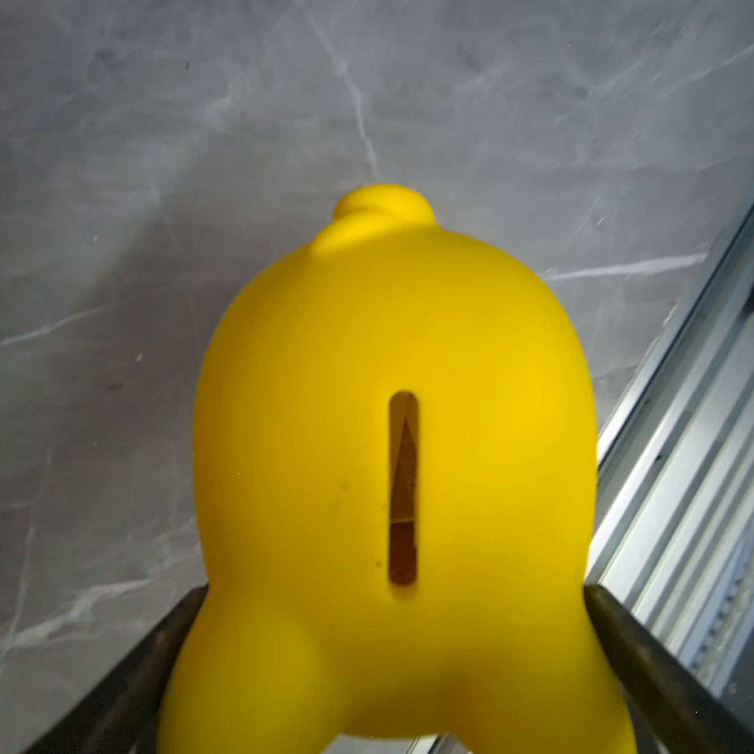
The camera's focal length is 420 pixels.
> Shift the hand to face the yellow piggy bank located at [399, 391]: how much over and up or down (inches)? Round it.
0 inches to the left, then 2 inches up
